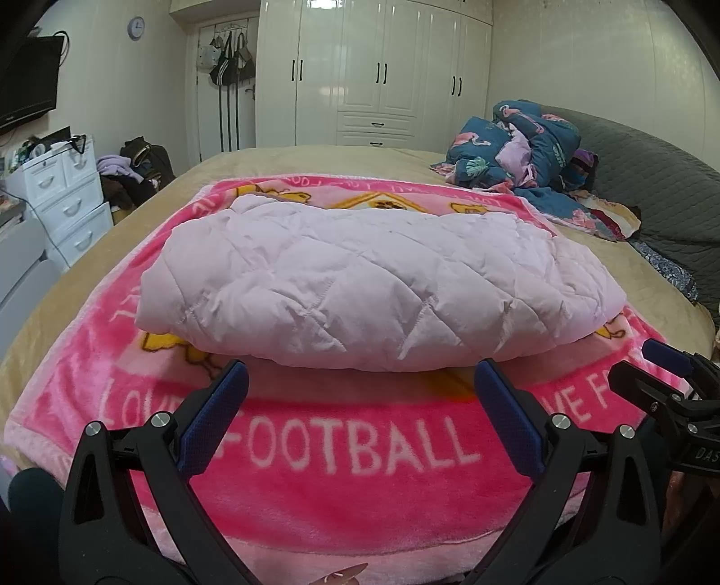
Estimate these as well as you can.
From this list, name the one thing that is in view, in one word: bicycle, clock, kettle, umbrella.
Clock
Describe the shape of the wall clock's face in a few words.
Round
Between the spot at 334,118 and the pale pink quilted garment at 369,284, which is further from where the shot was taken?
the spot at 334,118
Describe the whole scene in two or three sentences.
A bedroom is seen from the foot of a bed, where a puffy pale pink quilted item lies folded on a bright pink blanket with lettering on it. Teal flowered bedding is heaped near a grey padded headboard, and tall white cupboards stand behind the bed. Black gripper jaws with blue pads reach in from the bottom of the view.
